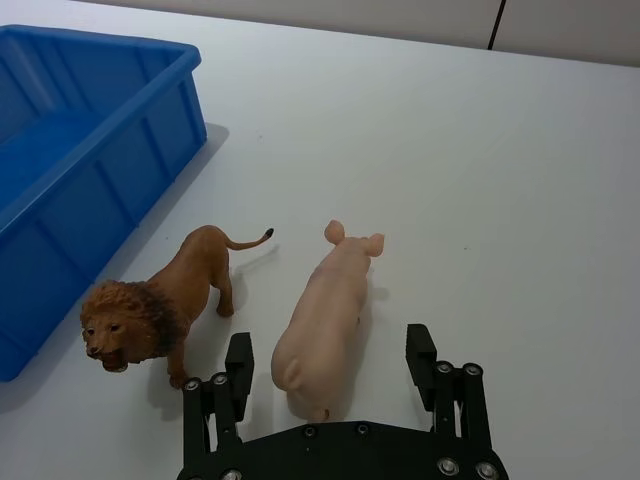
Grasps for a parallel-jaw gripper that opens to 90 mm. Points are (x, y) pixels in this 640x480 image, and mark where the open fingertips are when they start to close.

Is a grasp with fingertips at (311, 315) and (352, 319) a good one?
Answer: No

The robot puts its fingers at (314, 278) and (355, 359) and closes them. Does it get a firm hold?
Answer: No

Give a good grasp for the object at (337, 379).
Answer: [[286, 304], [382, 327]]

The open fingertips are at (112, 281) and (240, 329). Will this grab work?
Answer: Yes

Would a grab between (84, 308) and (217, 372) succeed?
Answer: Yes

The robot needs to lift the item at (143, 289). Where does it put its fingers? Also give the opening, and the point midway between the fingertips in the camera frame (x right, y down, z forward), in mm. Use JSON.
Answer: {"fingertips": [[150, 260], [234, 306]], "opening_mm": 53, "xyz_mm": [-60, 20, 186]}

